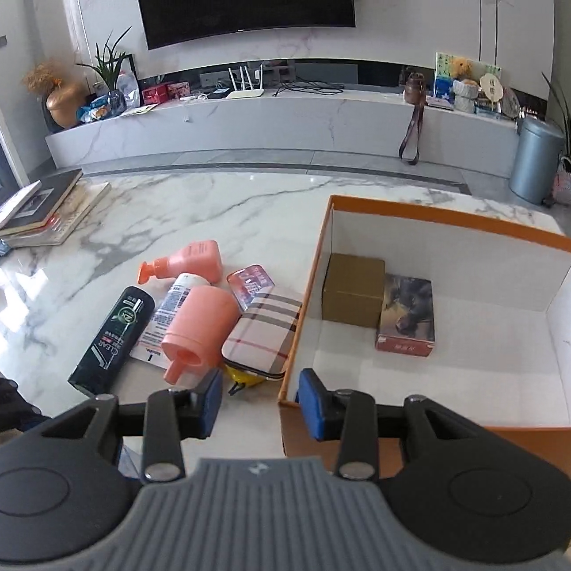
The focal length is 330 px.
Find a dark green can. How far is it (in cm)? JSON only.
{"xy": [114, 340], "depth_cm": 32.4}
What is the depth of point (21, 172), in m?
2.07
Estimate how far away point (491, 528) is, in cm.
3.5
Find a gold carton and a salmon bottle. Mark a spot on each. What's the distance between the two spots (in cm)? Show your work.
Gold carton: at (353, 290), depth ≈ 30.9 cm
Salmon bottle: at (198, 332), depth ≈ 29.2 cm
Gap across the image ≈ 14.9 cm
Depth gap = 30.9 − 29.2 = 1.7 cm
Total distance = √(gap across the image² + depth gap²) = √(14.9² + 1.7²) = 15.0 cm
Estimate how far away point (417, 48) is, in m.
1.25
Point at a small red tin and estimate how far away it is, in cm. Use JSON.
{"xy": [251, 283], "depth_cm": 38.1}
